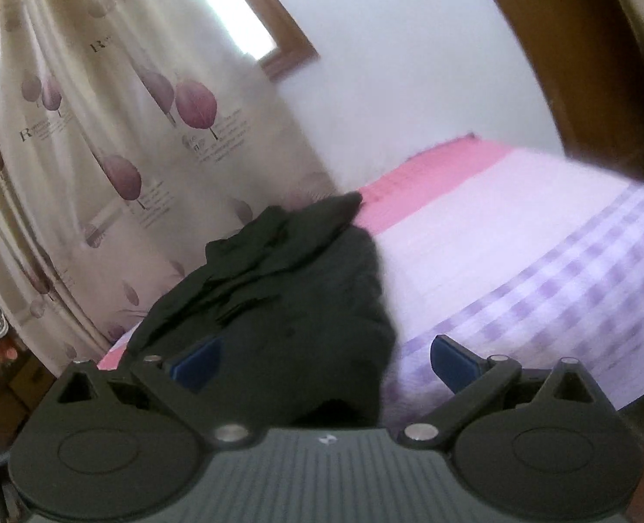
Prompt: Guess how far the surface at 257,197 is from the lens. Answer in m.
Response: 0.771

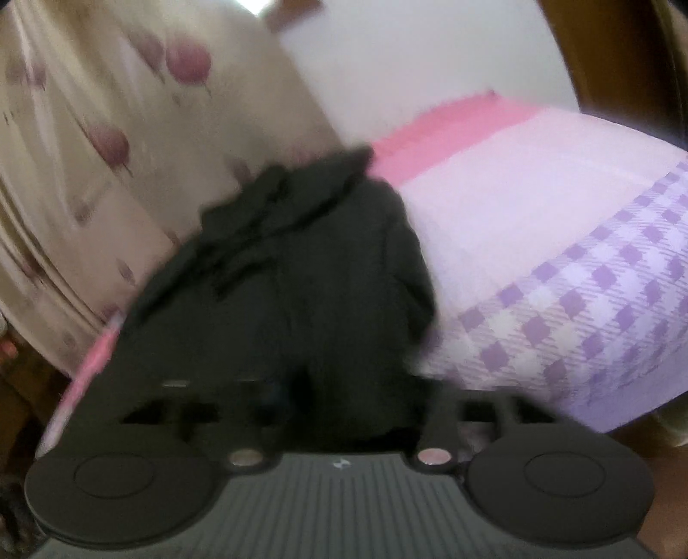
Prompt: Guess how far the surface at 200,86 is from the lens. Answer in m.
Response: 0.521

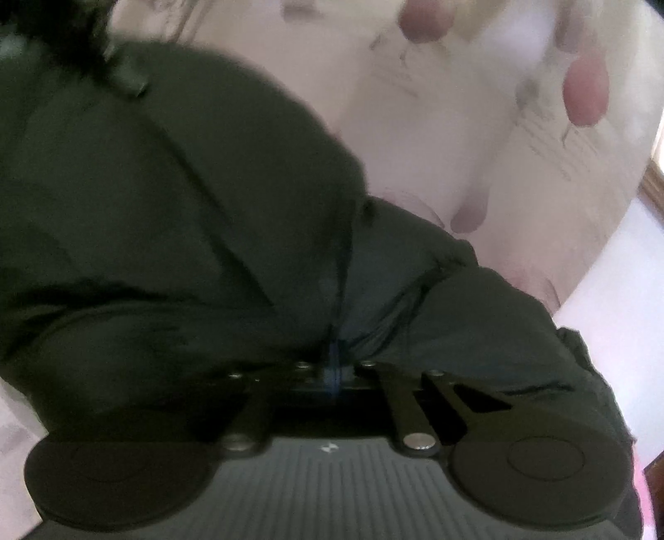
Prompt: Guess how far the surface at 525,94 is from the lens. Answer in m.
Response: 0.338

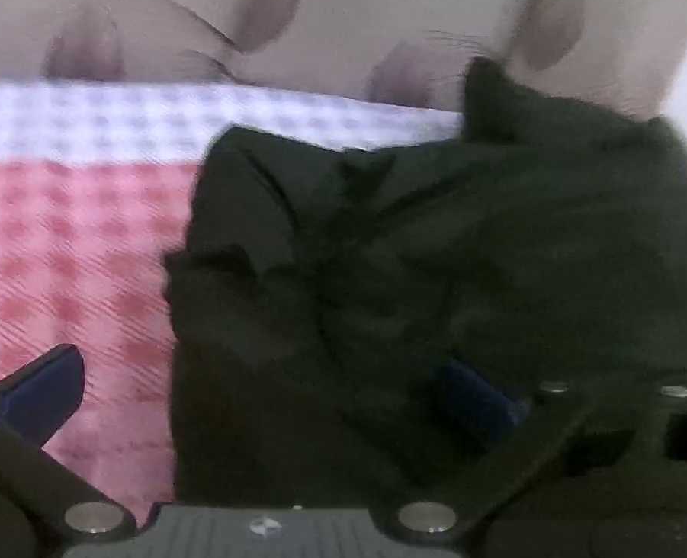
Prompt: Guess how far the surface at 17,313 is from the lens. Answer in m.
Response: 0.204

